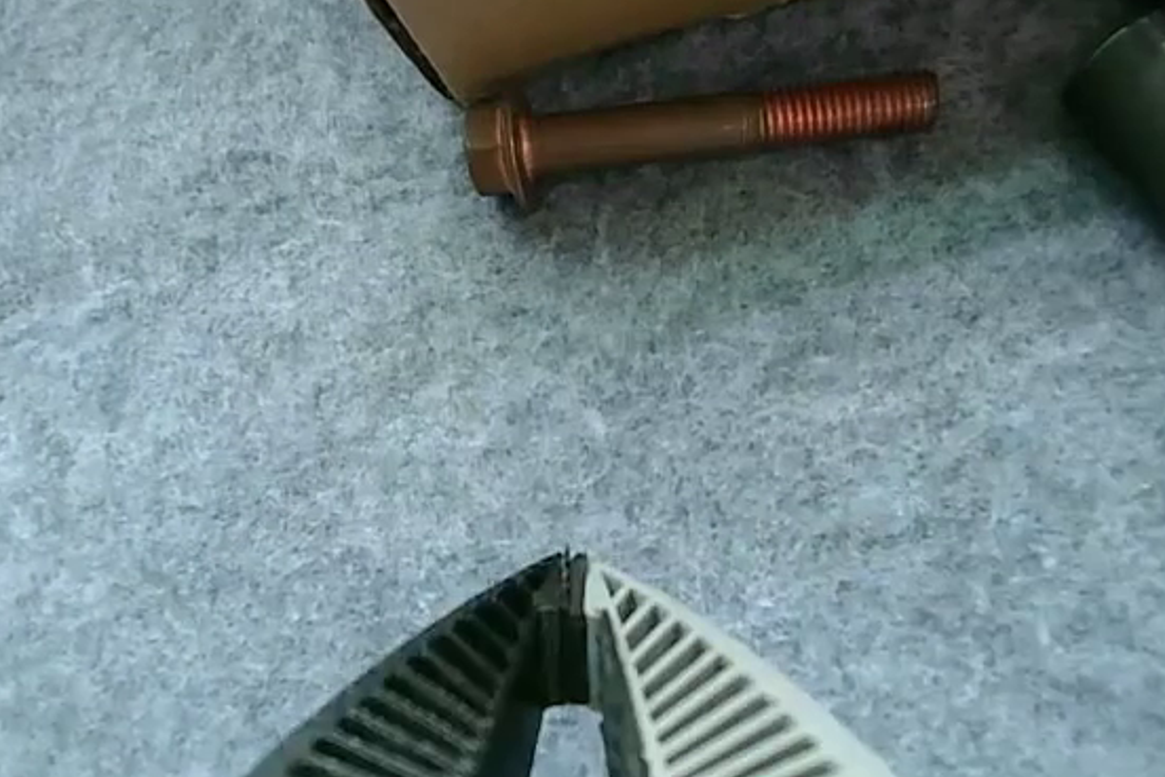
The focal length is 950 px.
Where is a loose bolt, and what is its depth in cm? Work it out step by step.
Location: (686, 127)
Endpoints: (467, 156), (930, 123)
Size in pixels = √((930 − 467)² + (156 − 123)²) = 464 px
Physical size ≈ 6.8 cm
Depth = focal length × physical size / size in pixels = 950 × 6.8 / 464 = 13.9 cm
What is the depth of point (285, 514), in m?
0.149
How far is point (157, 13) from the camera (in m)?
0.171
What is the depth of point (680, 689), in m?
0.097
